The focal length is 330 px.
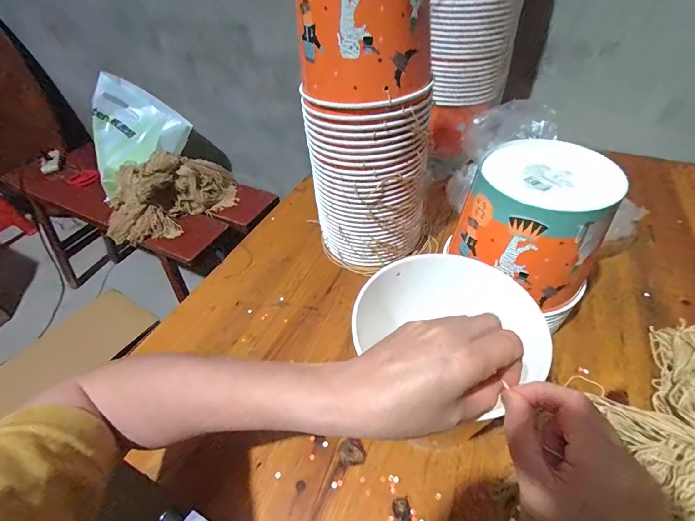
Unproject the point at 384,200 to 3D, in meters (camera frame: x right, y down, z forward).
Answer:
(0.048, -0.079, 0.434)

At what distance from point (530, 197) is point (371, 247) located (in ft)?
0.758

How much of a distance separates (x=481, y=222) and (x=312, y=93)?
23.5cm

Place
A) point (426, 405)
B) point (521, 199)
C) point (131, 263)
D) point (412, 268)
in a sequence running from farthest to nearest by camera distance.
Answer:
1. point (131, 263)
2. point (412, 268)
3. point (521, 199)
4. point (426, 405)

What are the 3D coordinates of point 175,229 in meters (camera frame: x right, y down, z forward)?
(-0.496, -0.089, 0.959)

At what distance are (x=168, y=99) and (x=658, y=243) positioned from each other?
1.328 m

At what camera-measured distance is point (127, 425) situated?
0.804 feet

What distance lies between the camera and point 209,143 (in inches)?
52.23

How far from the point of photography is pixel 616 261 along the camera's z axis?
0.493 meters

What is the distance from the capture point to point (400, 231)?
1.598ft

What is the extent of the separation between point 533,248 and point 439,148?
41.1 cm

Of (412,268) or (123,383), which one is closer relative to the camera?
(123,383)

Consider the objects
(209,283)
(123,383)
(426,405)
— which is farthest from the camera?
(209,283)

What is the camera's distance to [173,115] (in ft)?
3.564

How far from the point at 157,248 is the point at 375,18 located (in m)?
0.872

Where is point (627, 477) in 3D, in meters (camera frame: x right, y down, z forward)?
(0.141, 0.110, 0.168)

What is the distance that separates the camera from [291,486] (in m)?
0.333

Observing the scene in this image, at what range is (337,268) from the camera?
1.730 feet

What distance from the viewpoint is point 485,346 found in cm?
21.0

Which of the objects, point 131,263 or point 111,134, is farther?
point 131,263

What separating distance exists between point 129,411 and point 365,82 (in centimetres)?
35.5

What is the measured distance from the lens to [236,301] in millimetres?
501

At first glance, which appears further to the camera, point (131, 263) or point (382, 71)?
point (131, 263)
